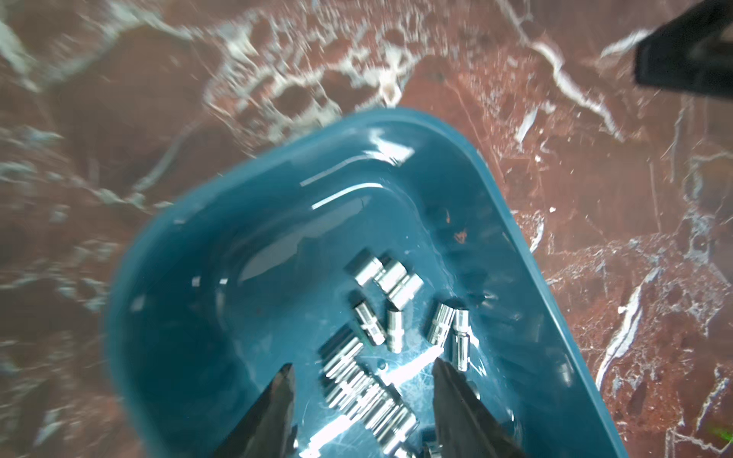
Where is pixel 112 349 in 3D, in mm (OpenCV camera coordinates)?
(-85, 38, 86)

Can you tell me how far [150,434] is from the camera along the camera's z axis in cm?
8.7

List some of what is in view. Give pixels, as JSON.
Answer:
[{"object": "storage box", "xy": [245, 221]}]

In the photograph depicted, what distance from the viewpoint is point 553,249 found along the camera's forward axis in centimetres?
20.6

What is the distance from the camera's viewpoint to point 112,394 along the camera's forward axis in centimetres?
13.9

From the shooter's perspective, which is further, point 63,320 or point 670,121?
point 670,121

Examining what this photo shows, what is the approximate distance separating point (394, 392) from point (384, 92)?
194mm

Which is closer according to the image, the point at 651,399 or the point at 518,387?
the point at 518,387

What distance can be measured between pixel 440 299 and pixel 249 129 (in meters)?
0.165

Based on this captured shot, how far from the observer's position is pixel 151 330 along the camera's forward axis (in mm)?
98

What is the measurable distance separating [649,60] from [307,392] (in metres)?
0.215

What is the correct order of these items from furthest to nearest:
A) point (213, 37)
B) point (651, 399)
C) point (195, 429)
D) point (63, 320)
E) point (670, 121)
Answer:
point (670, 121) → point (651, 399) → point (213, 37) → point (63, 320) → point (195, 429)

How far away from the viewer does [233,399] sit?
13.2cm

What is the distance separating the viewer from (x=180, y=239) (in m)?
0.103

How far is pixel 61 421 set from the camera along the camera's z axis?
0.440 feet

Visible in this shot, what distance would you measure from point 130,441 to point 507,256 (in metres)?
0.221

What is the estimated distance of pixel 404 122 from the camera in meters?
0.114

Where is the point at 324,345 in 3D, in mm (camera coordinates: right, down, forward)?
(-26, 69, 161)
